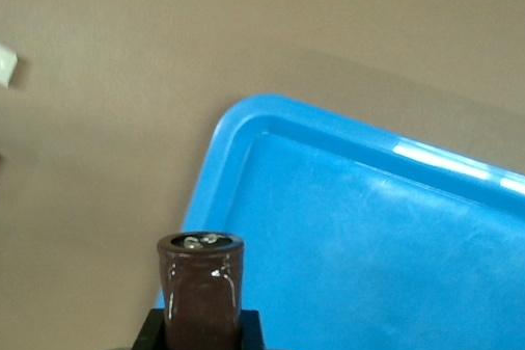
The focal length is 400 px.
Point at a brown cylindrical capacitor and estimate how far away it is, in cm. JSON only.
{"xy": [200, 262], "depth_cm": 12.5}
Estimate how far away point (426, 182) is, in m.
0.280
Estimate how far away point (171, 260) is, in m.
0.127
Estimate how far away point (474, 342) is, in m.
0.289
